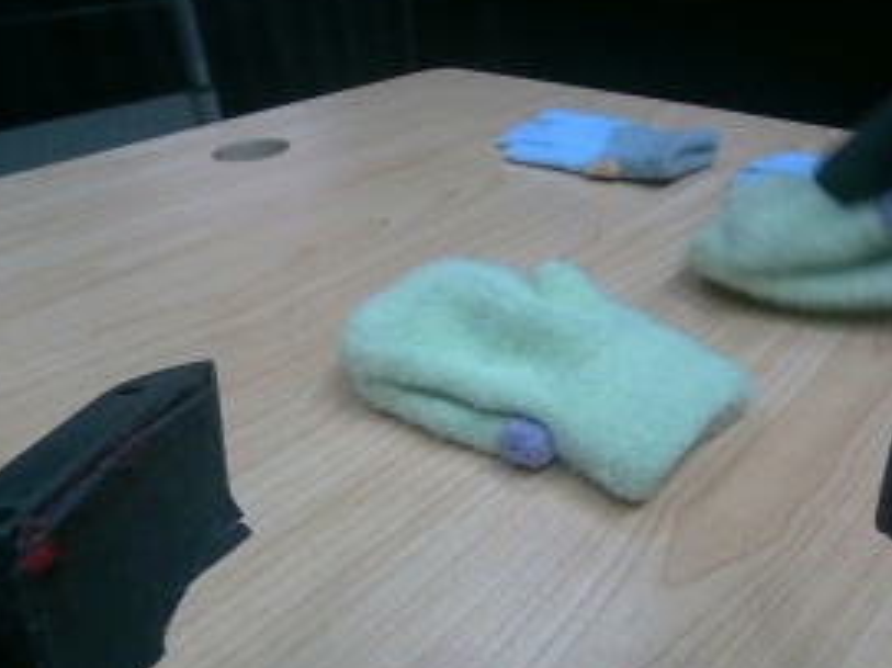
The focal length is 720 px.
Can you tell me which is farther away, the green mitten near (x=488, y=350) or the blue knitted glove near (x=607, y=149)? the blue knitted glove
Would you mind estimating how wide the green mitten near (x=488, y=350) is? about 11.0cm
